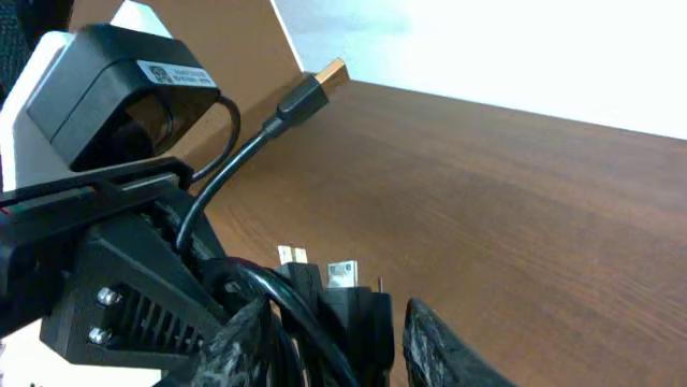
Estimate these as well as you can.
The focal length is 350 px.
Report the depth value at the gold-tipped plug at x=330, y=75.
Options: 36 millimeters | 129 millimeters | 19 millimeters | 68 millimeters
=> 129 millimeters
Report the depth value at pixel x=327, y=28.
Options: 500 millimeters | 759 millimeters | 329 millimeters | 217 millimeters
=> 759 millimeters
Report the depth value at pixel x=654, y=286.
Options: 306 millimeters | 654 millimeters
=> 306 millimeters
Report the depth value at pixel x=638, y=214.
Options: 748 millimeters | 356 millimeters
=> 356 millimeters
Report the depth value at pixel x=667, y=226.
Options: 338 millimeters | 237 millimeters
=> 338 millimeters
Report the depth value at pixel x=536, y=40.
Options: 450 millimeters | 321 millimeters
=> 450 millimeters
